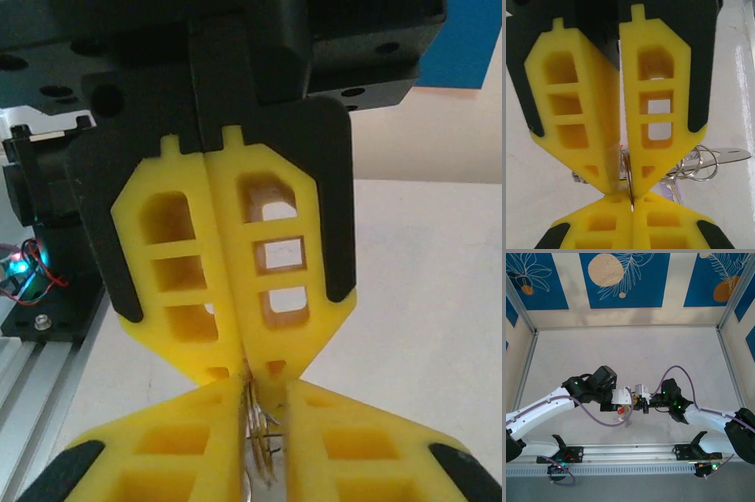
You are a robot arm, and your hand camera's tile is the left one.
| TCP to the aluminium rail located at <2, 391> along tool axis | 14.9 centimeters |
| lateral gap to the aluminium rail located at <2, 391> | 19.1 centimeters to the left |
